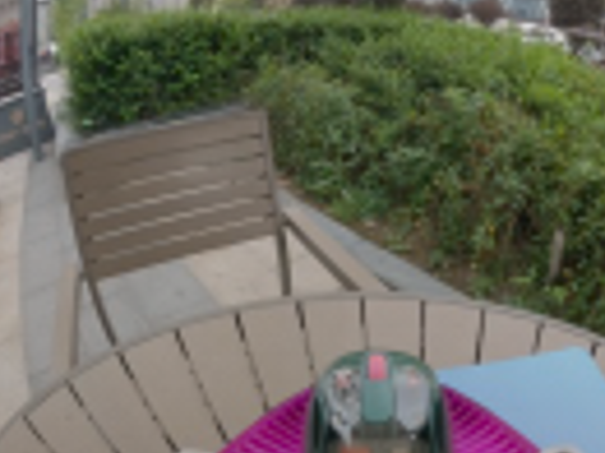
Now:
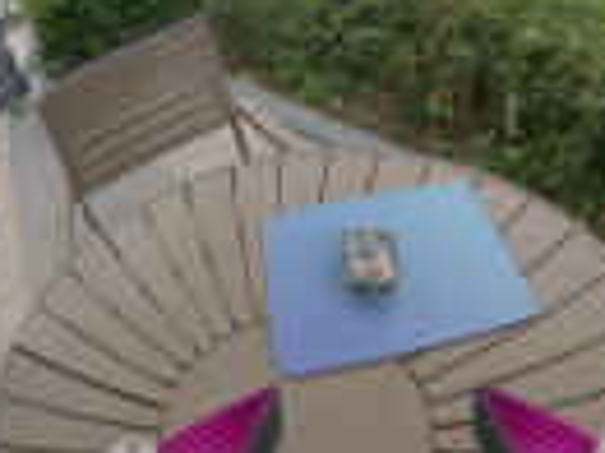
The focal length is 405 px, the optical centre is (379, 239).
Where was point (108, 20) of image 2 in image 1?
[145, 89]
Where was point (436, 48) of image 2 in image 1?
[484, 176]
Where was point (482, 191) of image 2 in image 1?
[602, 358]
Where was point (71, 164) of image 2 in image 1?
[87, 238]
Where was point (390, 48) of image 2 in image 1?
[435, 171]
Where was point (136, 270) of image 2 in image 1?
[164, 417]
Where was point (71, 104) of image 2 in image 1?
[96, 168]
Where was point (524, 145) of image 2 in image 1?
[569, 284]
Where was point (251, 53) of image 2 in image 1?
[287, 156]
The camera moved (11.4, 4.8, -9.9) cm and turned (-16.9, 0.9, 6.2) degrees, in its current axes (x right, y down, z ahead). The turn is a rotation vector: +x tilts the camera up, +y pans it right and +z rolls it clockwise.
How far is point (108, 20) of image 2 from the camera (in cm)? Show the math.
Match in image 1: (145, 89)
Lens distortion: too large to triangulate
Estimated depth ~ 219.7 cm
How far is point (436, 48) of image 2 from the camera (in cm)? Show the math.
Match in image 1: (484, 176)
Lens distortion: too large to triangulate
Estimated depth ~ 165.7 cm
